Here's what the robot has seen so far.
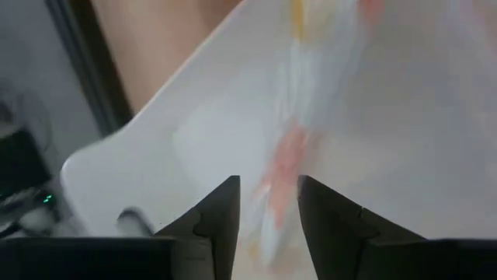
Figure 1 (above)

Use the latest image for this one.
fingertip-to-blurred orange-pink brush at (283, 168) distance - 49 mm
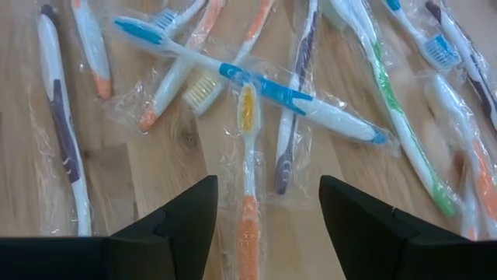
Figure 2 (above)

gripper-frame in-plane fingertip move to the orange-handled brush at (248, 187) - left: 12 mm, down: 24 mm
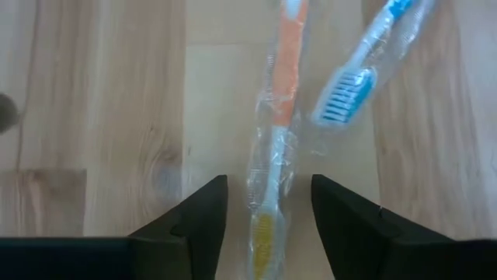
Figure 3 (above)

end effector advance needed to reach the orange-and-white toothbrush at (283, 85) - 7 mm
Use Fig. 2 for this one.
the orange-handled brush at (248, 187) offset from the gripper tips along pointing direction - 40 mm
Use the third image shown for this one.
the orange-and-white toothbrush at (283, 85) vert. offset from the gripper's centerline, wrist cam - up: 42 mm
